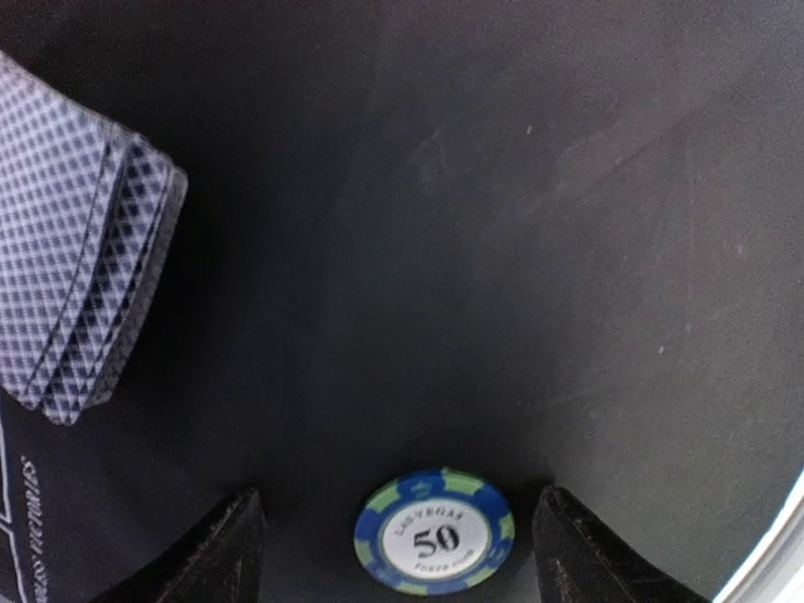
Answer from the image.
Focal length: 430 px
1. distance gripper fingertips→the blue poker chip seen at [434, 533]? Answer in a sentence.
The distance separating the blue poker chip seen at [434, 533] from the fingertips is 10 mm.
